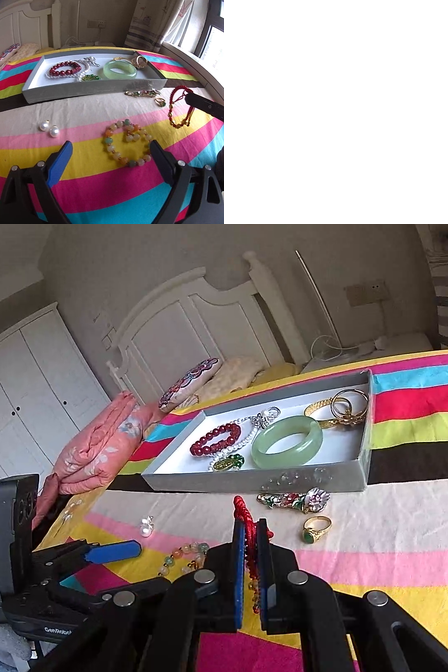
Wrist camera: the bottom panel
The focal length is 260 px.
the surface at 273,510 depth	21.0 cm
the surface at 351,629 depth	5.9 cm
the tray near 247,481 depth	23.4 cm
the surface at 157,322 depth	138.2 cm
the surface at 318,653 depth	4.2 cm
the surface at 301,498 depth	19.2 cm
